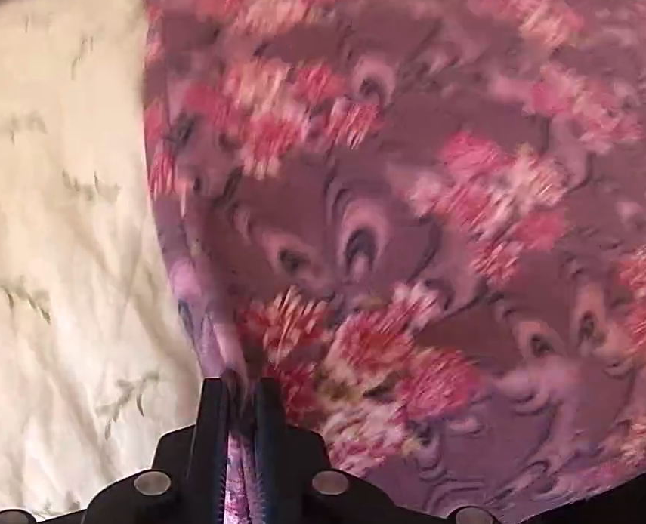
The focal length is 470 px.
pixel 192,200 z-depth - 14.4 centimetres
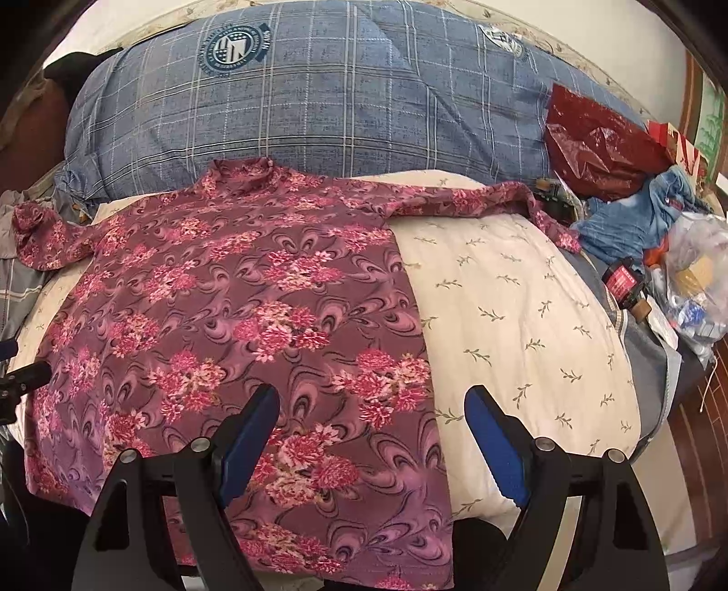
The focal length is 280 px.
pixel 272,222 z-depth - 32.7 centimetres
